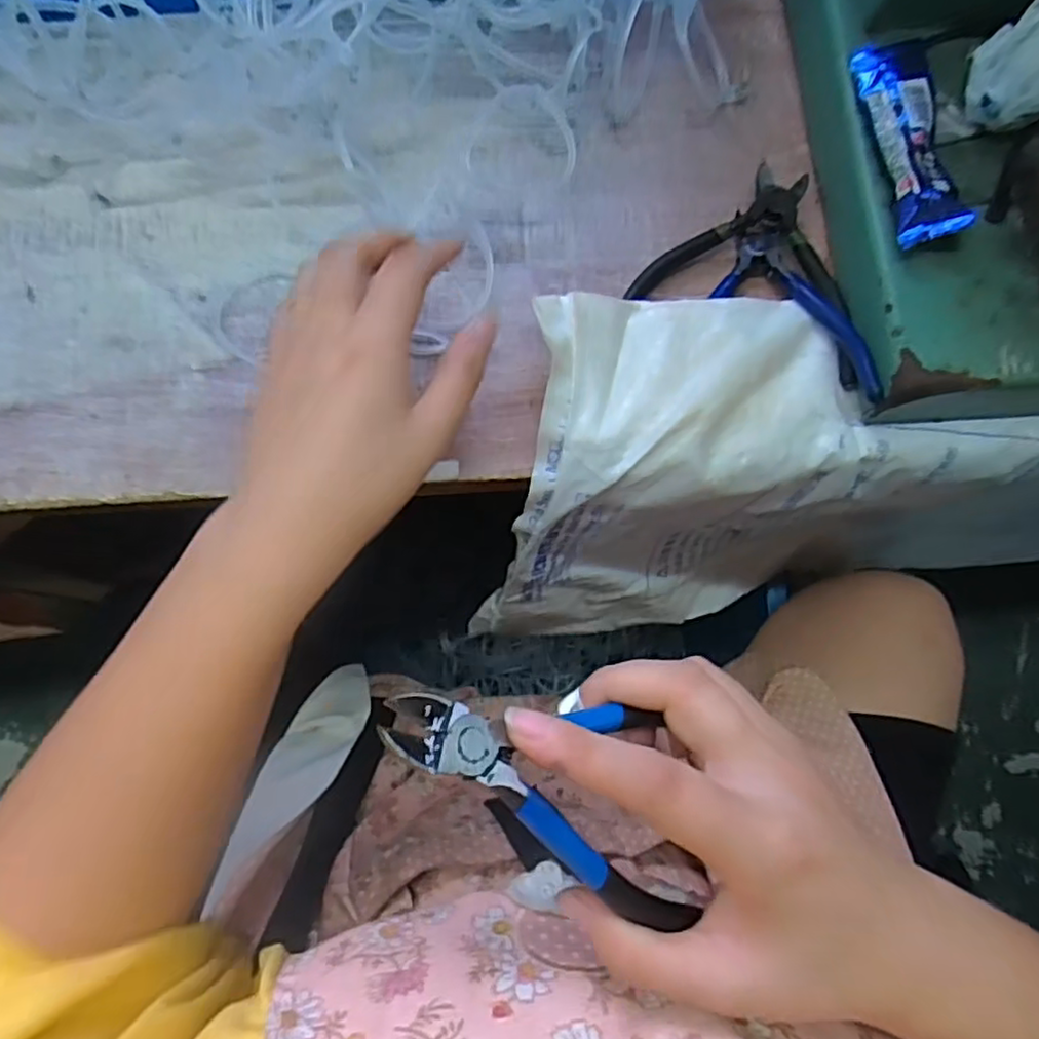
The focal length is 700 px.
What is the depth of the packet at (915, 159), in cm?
33.1
